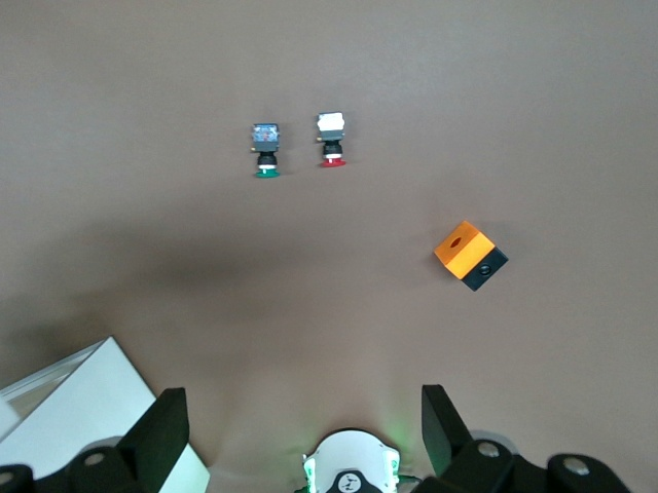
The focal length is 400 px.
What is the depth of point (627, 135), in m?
0.60
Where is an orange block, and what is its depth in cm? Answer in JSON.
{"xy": [463, 251], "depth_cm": 58.9}
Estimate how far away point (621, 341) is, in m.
0.72
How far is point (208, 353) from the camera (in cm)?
72.8
